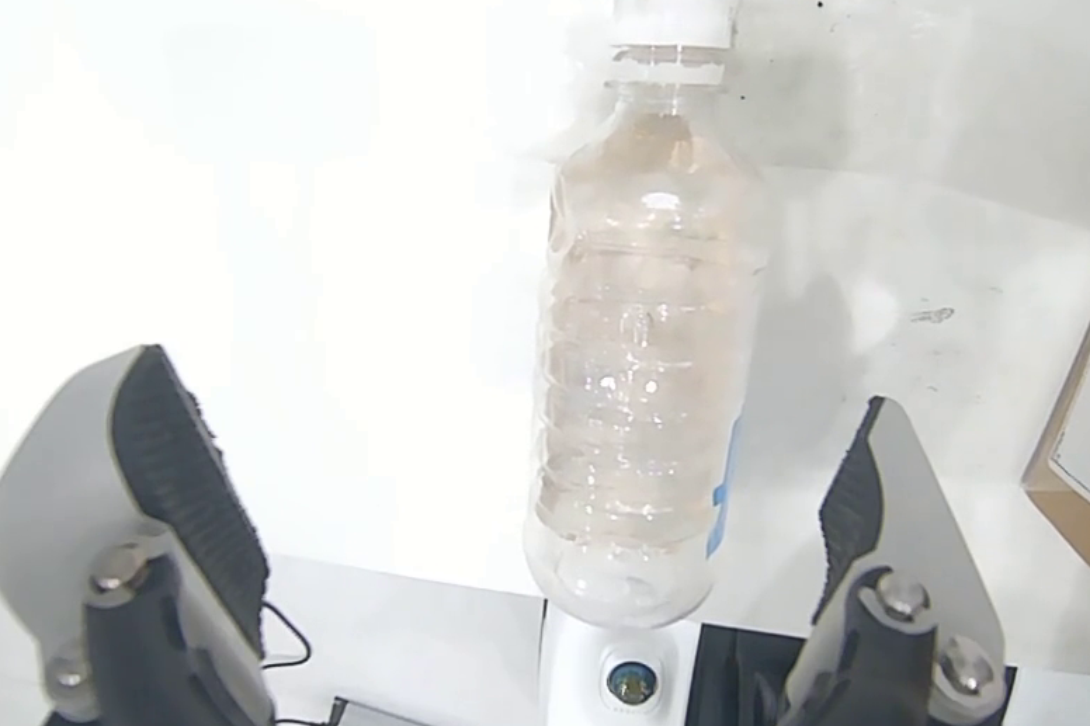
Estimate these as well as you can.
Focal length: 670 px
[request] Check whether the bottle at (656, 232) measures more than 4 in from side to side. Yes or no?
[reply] No
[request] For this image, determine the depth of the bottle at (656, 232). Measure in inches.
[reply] 6.7 in
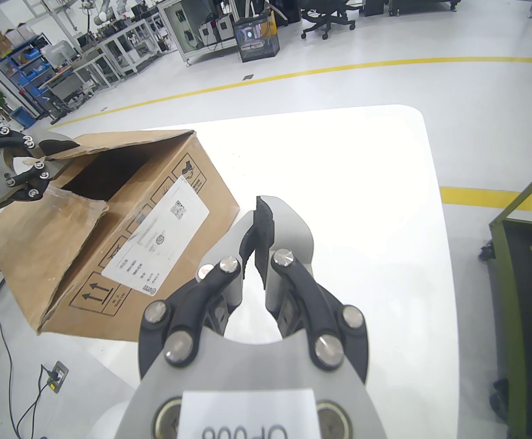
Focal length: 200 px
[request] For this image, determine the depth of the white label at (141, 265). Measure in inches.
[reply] 8.1 in
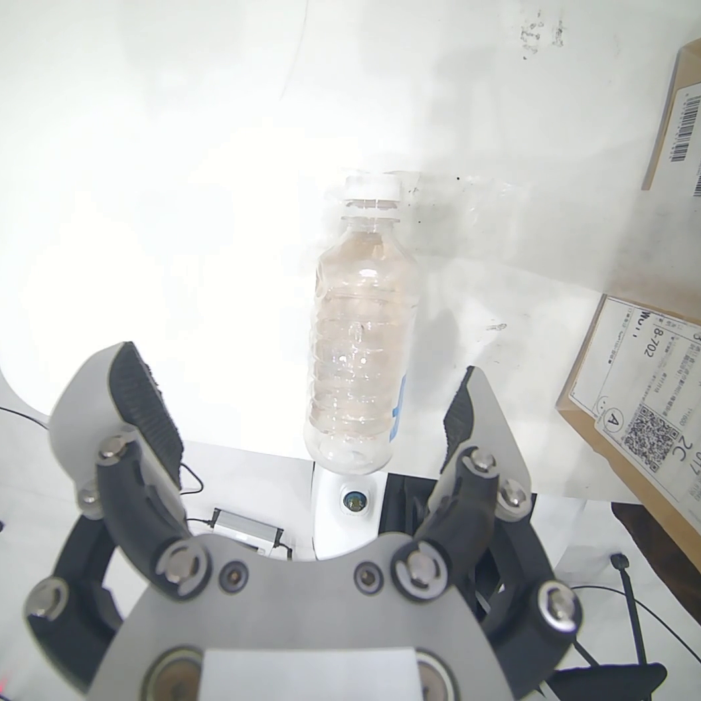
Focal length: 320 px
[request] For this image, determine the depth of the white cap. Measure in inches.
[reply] 6.2 in
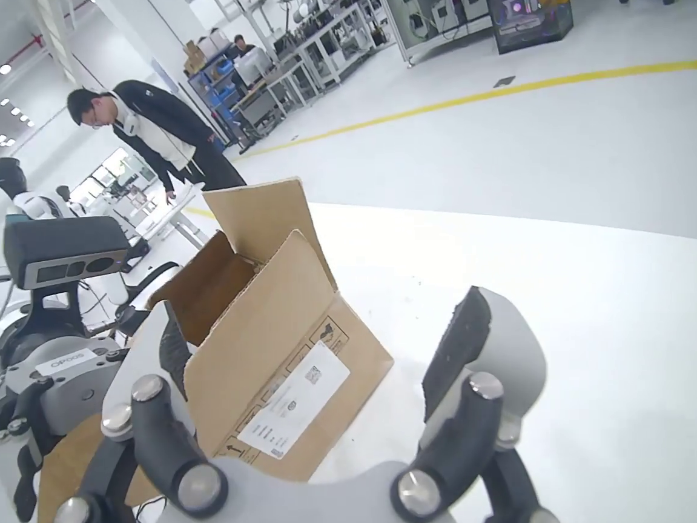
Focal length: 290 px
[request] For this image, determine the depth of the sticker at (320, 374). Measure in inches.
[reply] 12.8 in
